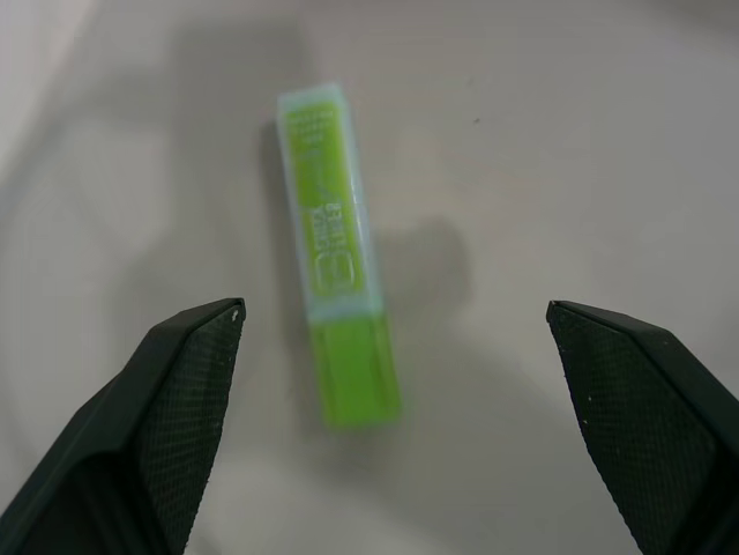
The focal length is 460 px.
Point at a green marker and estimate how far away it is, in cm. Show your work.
Position in the image: (342, 294)
Edge pixels: (308, 89), (364, 424)
Apparent span = sqrt((364 - 308)**2 + (424 - 89)**2) = 340 px
Physical span ~ 11.5 cm
Depth = focal length * physical span / apparent span = 460 * 11.5 / 340 = 15.6 cm
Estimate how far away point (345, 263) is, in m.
0.152
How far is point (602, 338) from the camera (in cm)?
8.2
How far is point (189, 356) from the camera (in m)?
0.074
